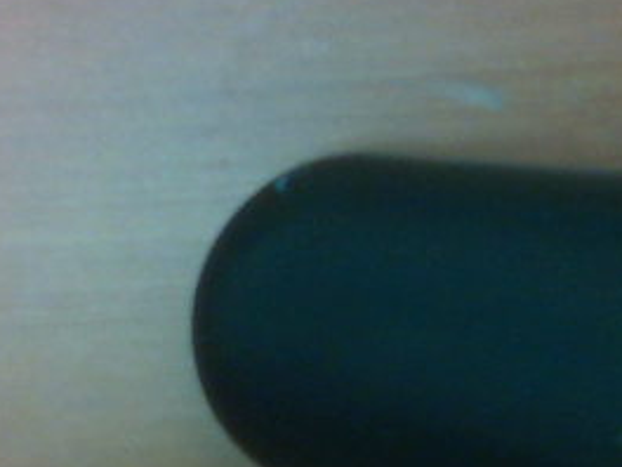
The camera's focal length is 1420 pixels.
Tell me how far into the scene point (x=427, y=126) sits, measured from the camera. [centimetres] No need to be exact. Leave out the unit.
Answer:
14
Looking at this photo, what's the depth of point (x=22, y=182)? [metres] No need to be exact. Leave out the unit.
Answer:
0.15
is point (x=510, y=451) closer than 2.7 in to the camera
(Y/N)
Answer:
N.
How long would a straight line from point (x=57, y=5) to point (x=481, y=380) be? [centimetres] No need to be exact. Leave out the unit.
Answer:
6
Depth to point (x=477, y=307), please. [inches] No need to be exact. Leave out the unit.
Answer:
5
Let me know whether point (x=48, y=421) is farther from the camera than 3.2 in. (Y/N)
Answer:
Y.
